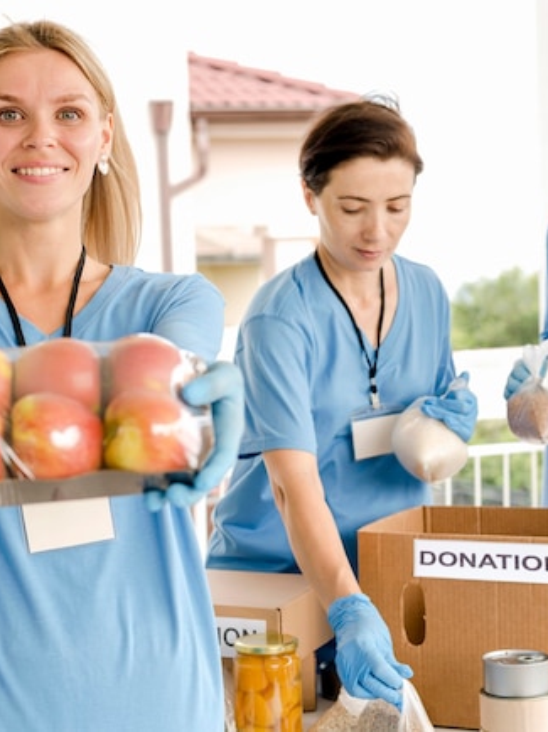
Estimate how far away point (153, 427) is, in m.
0.96
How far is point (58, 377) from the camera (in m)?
0.97
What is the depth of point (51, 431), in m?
0.95
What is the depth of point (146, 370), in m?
0.98
